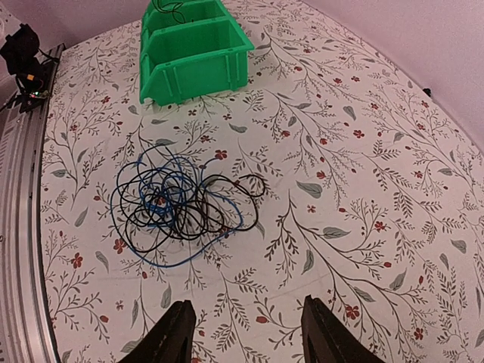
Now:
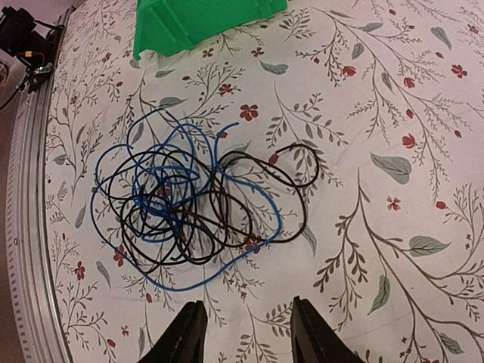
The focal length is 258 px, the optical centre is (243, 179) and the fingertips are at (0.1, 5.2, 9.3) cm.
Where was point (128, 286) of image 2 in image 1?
[125, 268]
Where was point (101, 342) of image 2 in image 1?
[93, 320]
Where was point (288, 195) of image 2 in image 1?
[246, 204]
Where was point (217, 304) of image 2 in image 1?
[200, 273]
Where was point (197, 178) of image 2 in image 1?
[185, 192]
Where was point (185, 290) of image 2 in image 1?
[175, 265]
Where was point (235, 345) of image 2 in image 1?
[213, 302]
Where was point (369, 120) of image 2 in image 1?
[296, 163]
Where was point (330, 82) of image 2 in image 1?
[273, 140]
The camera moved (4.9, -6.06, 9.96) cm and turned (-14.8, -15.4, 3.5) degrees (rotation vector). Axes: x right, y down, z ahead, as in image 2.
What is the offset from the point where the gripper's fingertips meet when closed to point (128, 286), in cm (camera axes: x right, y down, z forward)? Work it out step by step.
In image 1: (125, 268)
Lens distortion: noticeable, but triangulation still works here
Without the rotation = (125, 268) rotated by (14.8, 15.4, -3.5) degrees = (208, 198)
Parallax in y = 198 - 286 = -88 px
Pixels from centre = 198 - 179 = 19 px
Depth = (focal length · move down - pixels from centre · move ahead) / parallax = (258 · (-6.06) - 19 · 9.96) / (-88) = (-1563.48 - 189.24) / (-88) = -1752.72 / (-88) = 19.9 cm
Right of the camera ≈ -10.1 cm
Down from the camera ≈ 9.4 cm
From the fingertips = (right, down, depth) - fingertips = (-10.1, 9.4, 19.9) - (0.1, 5.2, 9.3) = (-10.2, 4.2, 10.6) cm
Between the fingers? no
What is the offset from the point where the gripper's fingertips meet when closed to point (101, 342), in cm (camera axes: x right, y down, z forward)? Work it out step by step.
In image 1: (93, 320)
Lens distortion: too large to triangulate
Depth by eye ≈ 18.7 cm
Right of the camera ≈ -13.5 cm
Down from the camera ≈ 15.5 cm
From the fingertips = (right, down, depth) - fingertips = (-13.5, 15.5, 18.7) - (0.1, 5.2, 9.3) = (-13.6, 10.3, 9.4) cm
Between the fingers? no
